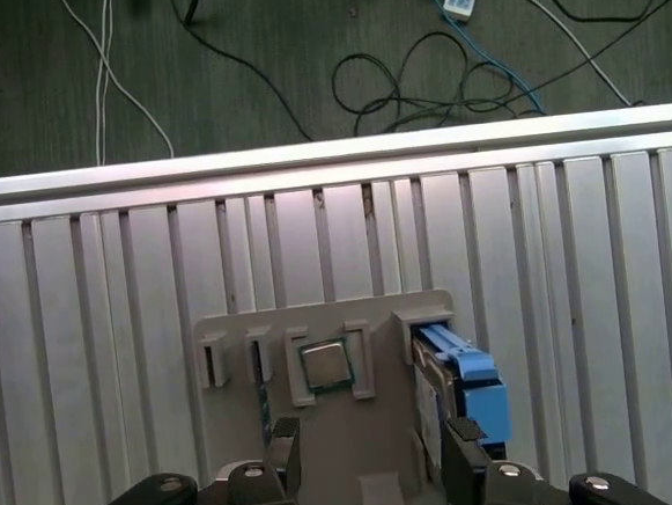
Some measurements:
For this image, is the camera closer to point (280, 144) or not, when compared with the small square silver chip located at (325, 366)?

Nope

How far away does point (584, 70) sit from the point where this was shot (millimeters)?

Roughly 1227 mm

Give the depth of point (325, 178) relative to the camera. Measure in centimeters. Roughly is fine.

Roughly 38 cm

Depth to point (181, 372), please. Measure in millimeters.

Roughly 374 mm

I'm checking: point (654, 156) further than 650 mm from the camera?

Nope

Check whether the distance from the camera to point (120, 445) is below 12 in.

Nope

